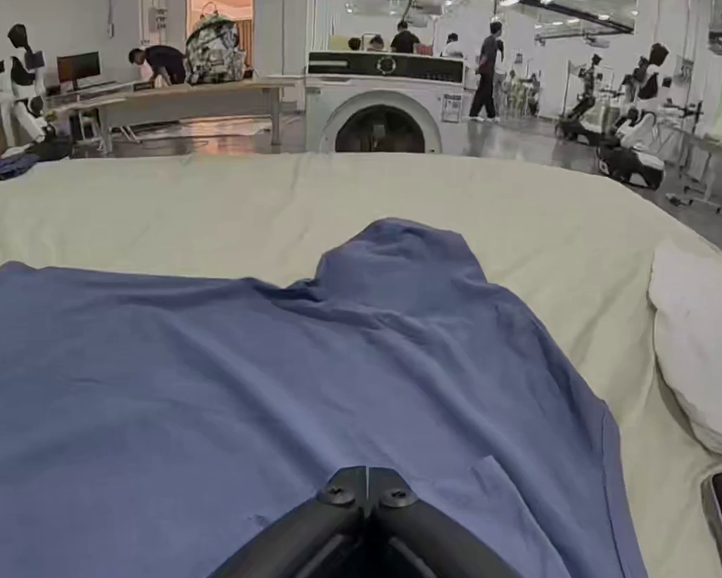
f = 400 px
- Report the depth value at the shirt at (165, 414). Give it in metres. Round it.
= 0.27
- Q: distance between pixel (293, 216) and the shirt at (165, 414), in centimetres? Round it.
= 37
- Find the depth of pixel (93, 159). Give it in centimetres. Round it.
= 97
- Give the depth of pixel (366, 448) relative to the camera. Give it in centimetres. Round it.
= 26
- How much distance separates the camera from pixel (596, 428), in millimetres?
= 251
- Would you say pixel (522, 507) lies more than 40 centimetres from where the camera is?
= No
